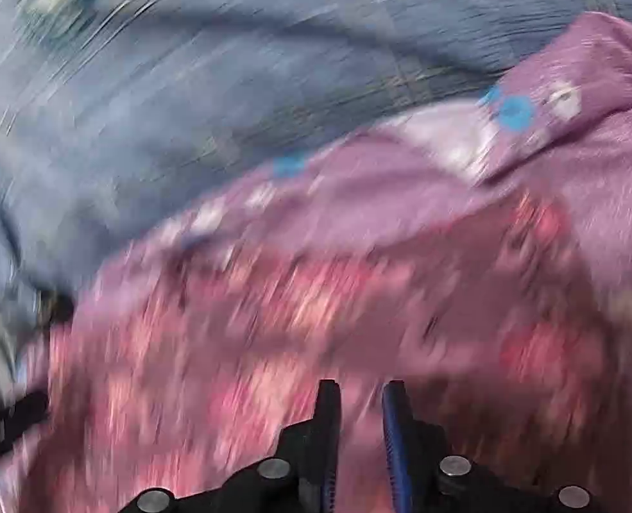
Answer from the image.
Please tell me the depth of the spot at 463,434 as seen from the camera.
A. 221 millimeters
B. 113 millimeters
B

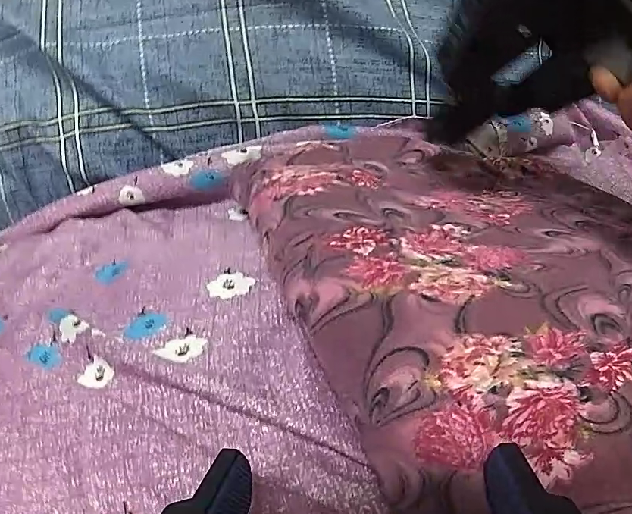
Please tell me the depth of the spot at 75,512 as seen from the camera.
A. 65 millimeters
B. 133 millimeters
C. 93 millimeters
B

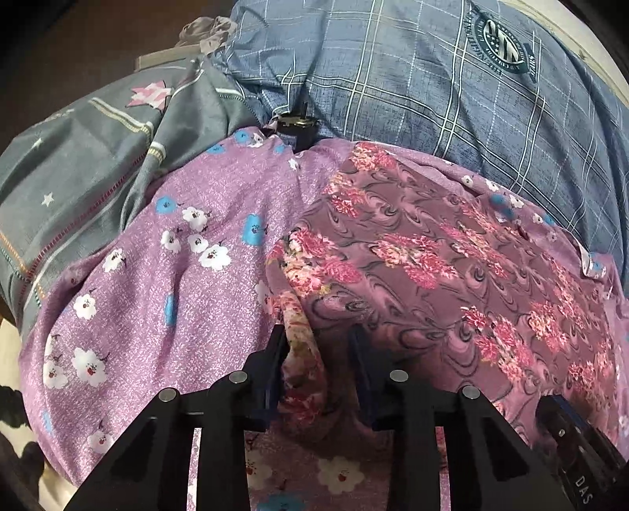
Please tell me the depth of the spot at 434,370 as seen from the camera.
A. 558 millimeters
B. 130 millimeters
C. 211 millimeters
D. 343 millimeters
B

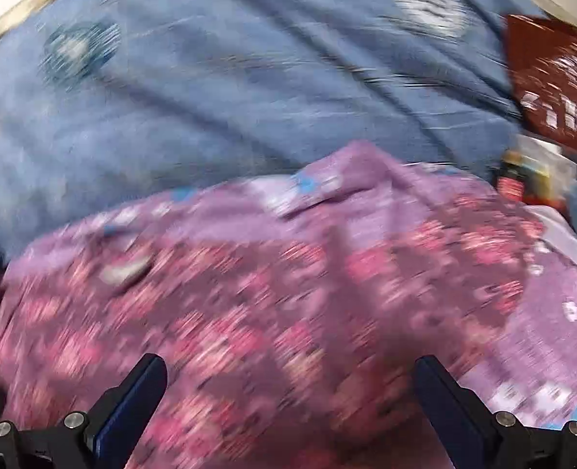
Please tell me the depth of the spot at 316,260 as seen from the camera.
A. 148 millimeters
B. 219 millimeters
B

